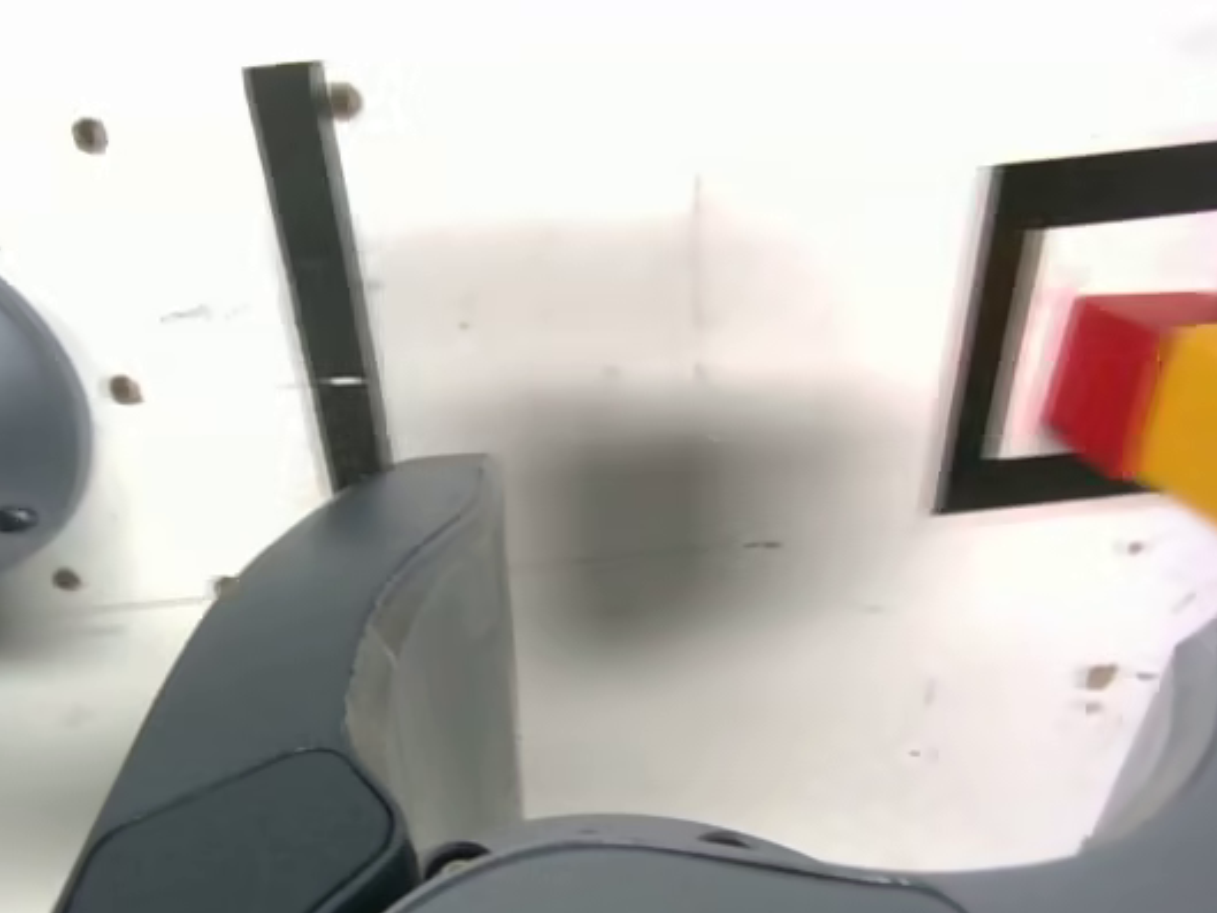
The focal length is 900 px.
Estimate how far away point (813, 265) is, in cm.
24.7
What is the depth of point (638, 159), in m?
0.232
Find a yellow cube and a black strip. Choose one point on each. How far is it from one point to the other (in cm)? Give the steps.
Yellow cube: at (1183, 458), depth ~ 22.3 cm
Black strip: at (284, 95), depth ~ 22.0 cm
Difference across the image ~ 24.2 cm
Depth difference = 22.3 - 22.0 = 0.3 cm
Straight-line distance = sqrt(difference across the image**2 + depth difference**2) = sqrt(24.2**2 + 0.3**2) = 24.2 cm
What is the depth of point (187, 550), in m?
0.283
